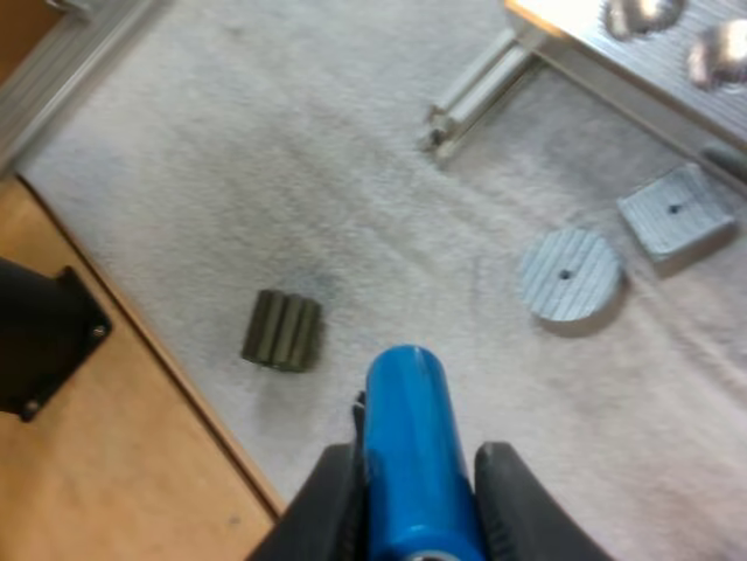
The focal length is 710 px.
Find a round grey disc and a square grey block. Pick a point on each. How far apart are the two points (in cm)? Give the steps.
Round grey disc: at (572, 269), depth ≈ 35.5 cm
Square grey block: at (678, 219), depth ≈ 34.1 cm
Gap in the image plane ≈ 5.2 cm
Depth gap = 35.5 - 34.1 = 1.4 cm
Straight-line distance = √(gap in the image plane² + depth gap²) = √(5.2² + 1.4²) = 5.4 cm
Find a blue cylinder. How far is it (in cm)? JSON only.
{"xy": [424, 511], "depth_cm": 9.3}
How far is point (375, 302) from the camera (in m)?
0.427
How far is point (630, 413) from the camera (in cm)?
34.9
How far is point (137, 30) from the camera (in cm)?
60.9
